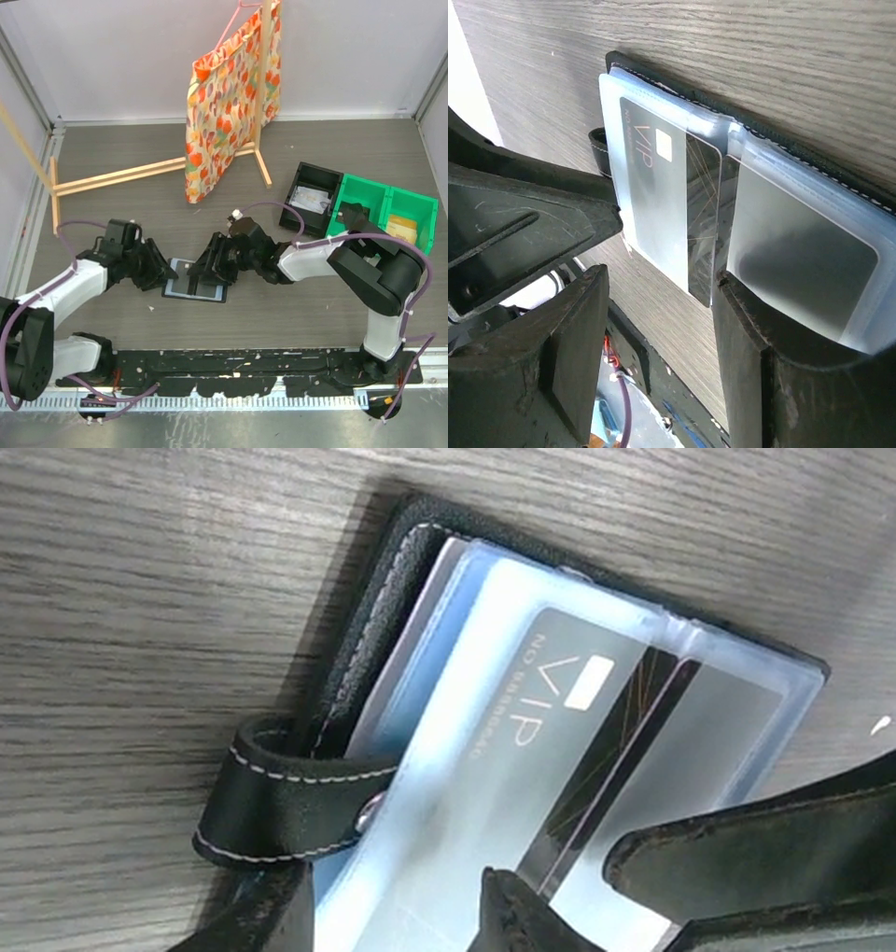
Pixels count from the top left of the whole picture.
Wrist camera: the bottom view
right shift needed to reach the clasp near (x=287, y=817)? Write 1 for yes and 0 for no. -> 0
